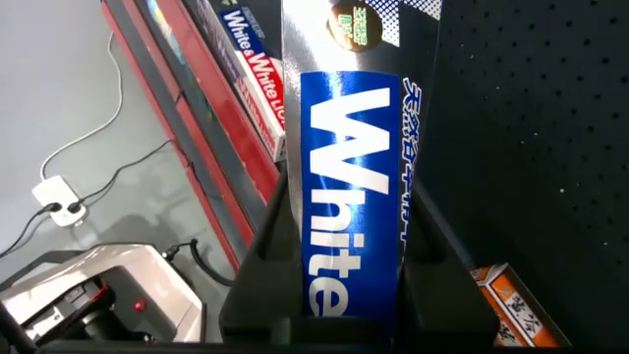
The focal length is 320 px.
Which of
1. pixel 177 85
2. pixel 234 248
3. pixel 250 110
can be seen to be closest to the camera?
pixel 250 110

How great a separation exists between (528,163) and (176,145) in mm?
1068

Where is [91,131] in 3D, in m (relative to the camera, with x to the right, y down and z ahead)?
(-0.817, -0.170, 1.203)

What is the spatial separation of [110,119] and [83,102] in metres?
0.127

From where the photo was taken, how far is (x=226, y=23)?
33.6 cm

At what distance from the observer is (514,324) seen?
0.913ft

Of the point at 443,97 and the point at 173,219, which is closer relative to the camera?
the point at 443,97

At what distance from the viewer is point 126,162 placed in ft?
3.884

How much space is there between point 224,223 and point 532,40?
0.944 m

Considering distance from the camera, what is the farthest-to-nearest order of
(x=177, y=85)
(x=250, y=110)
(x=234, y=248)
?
(x=234, y=248) > (x=177, y=85) > (x=250, y=110)

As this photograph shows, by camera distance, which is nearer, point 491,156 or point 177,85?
point 491,156

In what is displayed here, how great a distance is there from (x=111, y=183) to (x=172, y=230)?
0.944ft

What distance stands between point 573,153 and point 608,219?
3.17 inches

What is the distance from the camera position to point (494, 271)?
301 millimetres

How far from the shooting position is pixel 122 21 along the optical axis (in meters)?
1.241

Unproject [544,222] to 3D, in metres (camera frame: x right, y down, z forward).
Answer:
(0.275, 0.054, 0.381)

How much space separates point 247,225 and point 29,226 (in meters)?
0.863

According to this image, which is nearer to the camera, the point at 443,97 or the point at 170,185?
the point at 443,97

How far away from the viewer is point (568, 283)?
35.9cm

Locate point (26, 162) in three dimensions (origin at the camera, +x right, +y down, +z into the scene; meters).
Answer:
(-0.999, -0.050, 1.134)

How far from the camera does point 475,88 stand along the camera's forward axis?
43.9 cm

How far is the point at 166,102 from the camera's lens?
1.160 metres

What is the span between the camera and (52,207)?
1.101 meters
